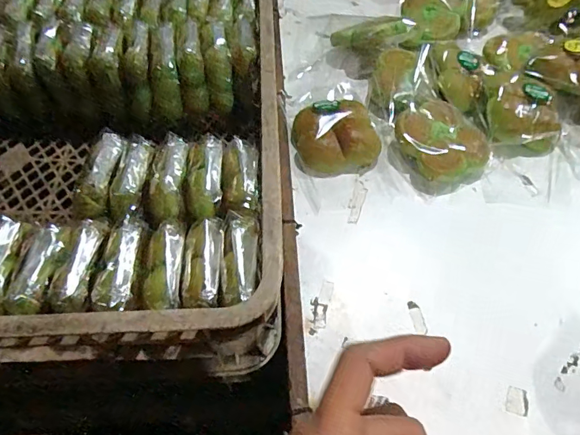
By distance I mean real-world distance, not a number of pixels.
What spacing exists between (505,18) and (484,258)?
0.532m

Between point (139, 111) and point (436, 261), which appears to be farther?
point (139, 111)

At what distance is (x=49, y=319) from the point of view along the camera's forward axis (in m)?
0.328

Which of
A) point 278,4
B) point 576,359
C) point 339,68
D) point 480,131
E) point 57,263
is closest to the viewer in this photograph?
point 57,263

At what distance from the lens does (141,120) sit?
24.11 inches

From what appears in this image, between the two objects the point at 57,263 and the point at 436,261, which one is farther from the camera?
the point at 436,261

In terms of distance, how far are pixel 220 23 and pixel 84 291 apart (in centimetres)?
42.3

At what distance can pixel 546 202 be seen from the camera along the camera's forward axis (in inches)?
22.12

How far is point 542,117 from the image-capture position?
59.1 centimetres

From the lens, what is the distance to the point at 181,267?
0.398 m

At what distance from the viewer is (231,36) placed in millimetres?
591

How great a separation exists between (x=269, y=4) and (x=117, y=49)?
0.210 metres

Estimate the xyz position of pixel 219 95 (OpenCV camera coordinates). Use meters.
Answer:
(-0.099, -0.171, 0.609)

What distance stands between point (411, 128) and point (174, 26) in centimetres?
36.2

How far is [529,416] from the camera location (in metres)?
0.416

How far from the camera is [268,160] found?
429 mm

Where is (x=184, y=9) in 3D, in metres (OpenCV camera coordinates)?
(-0.155, -0.305, 0.636)

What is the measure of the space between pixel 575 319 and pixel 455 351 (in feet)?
0.464

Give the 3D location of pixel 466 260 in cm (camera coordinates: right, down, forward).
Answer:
(20.6, 5.0, 51.0)

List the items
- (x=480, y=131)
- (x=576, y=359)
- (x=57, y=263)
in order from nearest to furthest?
(x=57, y=263) < (x=576, y=359) < (x=480, y=131)

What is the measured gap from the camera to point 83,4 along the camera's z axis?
632 millimetres

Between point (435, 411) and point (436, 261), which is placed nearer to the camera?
point (435, 411)

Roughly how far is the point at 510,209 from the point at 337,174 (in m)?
0.222
